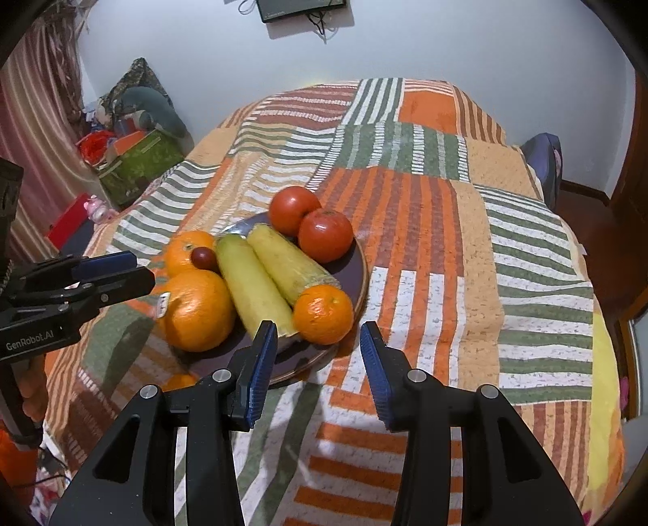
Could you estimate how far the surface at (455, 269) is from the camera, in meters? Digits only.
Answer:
0.187
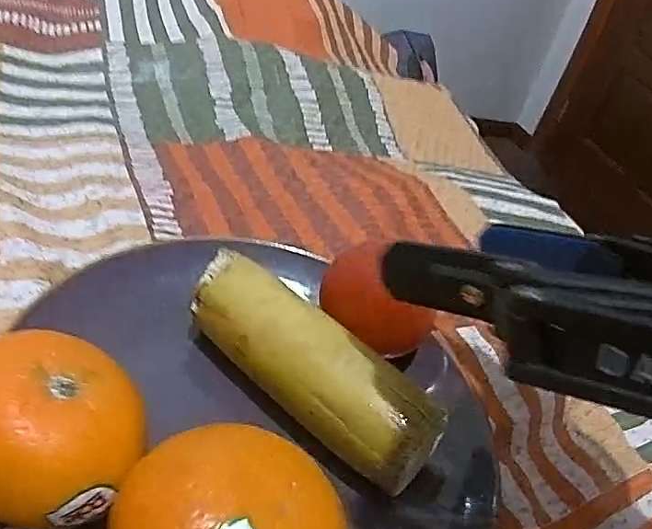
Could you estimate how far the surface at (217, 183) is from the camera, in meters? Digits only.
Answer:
0.319
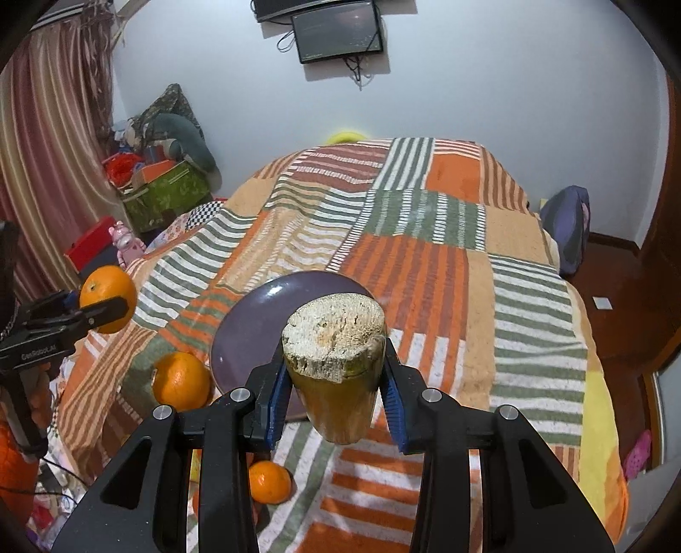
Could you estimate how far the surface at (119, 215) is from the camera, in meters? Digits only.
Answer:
1.266
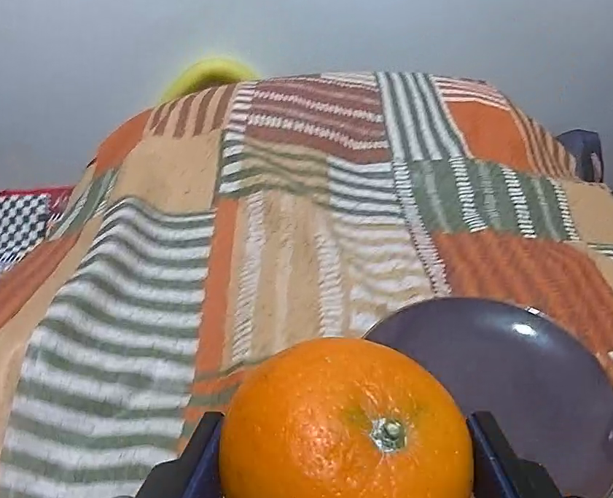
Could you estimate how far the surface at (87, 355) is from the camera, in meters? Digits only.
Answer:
0.278
